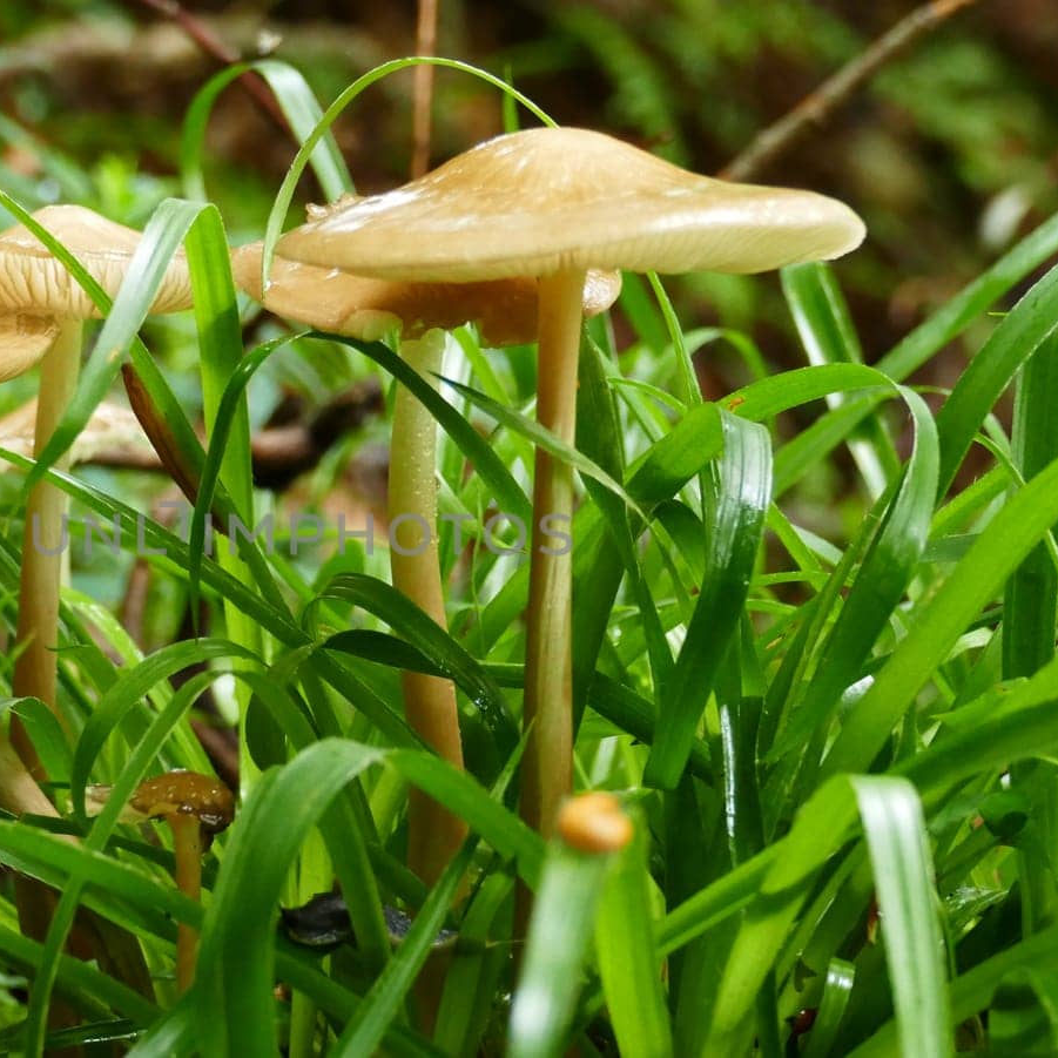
### Tell me the distance between the curved mushroom stem seen at column 554, row 563 and the green grass blade seen at column 716, row 597.
[a] 96 millimeters
[b] 23 millimeters
[c] 47 millimeters
b

### How wide should I open the fingers to get around the mushroom seen at column 558, row 247?
[a] 110 millimeters
[b] 39 millimeters
[c] 23 millimeters
[d] 65 millimeters
d

### To pick up the curved mushroom stem seen at column 554, row 563, how wide is it across in millimetres?
5 millimeters.

